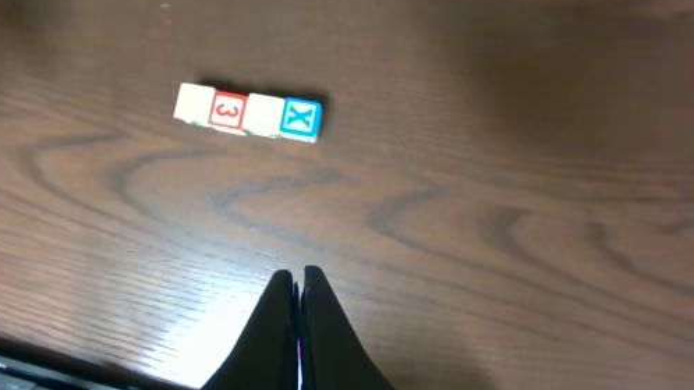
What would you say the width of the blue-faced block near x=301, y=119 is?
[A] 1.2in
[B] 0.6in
[A] 1.2in
